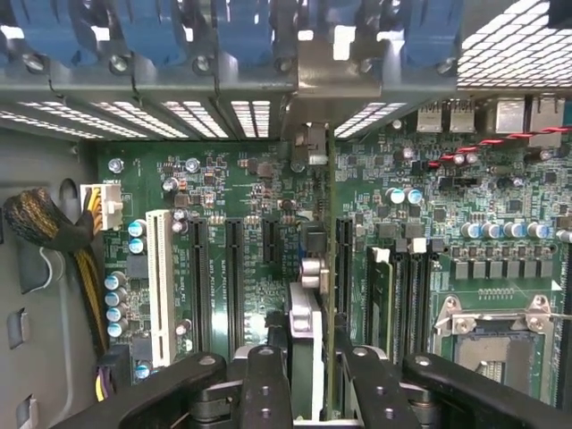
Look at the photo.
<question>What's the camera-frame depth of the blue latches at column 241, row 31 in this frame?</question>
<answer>The camera is 7.5cm from the blue latches at column 241, row 31.</answer>
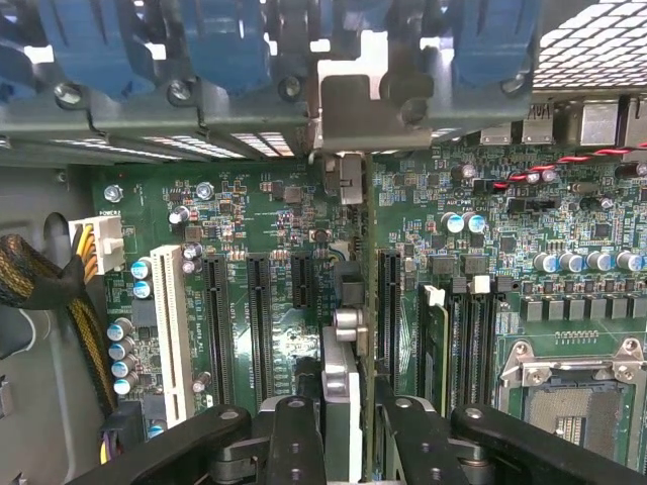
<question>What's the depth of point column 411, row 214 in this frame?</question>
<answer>The camera is 18.7cm from point column 411, row 214.</answer>
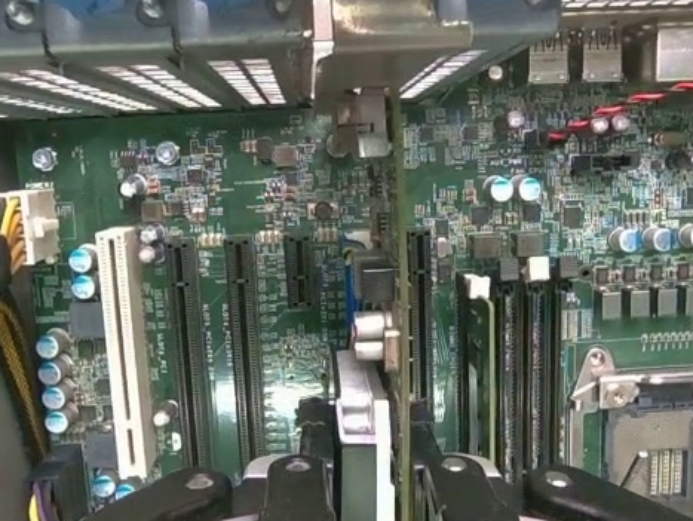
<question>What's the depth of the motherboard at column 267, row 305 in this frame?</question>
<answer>The camera is 21.0cm from the motherboard at column 267, row 305.</answer>
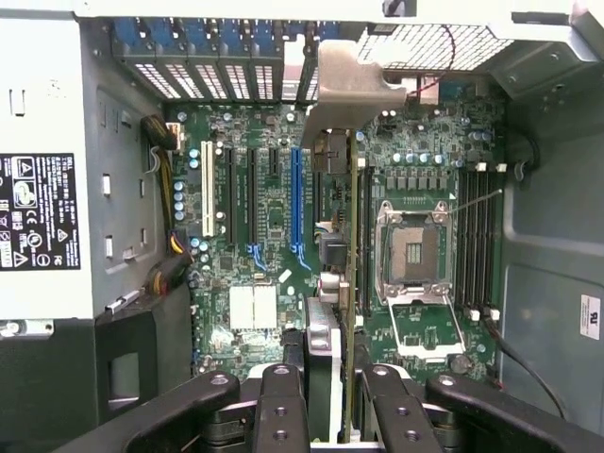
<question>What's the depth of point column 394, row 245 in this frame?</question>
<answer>The camera is 36.4cm from point column 394, row 245.</answer>
